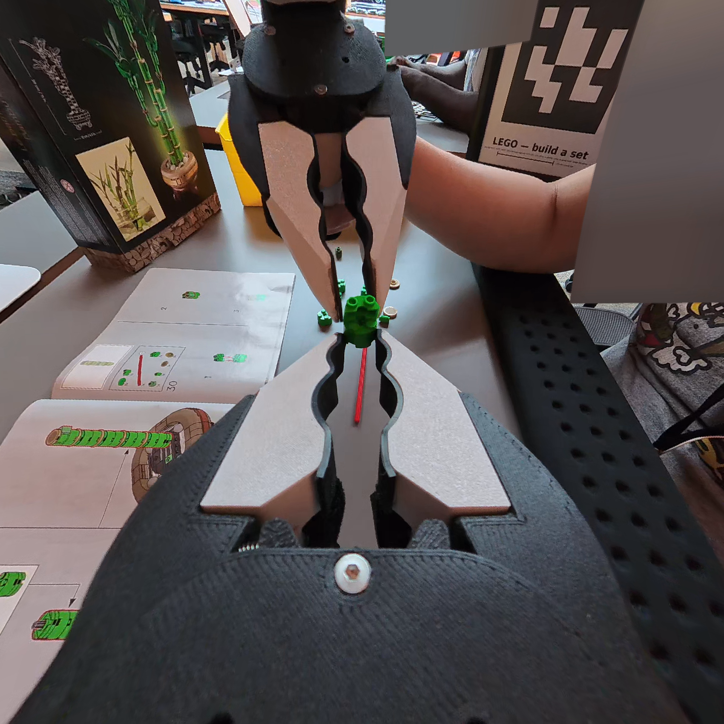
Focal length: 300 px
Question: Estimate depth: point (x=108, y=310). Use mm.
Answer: 322 millimetres

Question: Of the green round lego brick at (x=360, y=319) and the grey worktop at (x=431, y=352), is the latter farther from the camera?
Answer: yes

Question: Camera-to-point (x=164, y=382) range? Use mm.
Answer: 262 millimetres

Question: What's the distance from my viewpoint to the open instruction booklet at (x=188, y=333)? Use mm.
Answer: 308 millimetres

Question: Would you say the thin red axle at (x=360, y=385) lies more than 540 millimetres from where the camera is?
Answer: no

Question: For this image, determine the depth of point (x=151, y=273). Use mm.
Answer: 365 millimetres

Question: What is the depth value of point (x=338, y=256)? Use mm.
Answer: 415 millimetres

